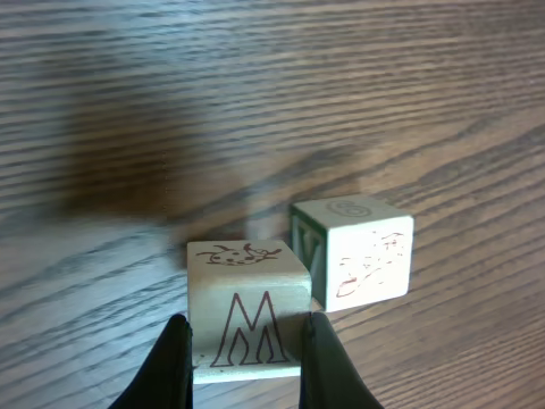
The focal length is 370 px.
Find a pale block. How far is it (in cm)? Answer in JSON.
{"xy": [251, 297], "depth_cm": 9.0}
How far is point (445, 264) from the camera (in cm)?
16.9
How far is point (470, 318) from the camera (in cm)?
18.4
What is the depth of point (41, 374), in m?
0.130
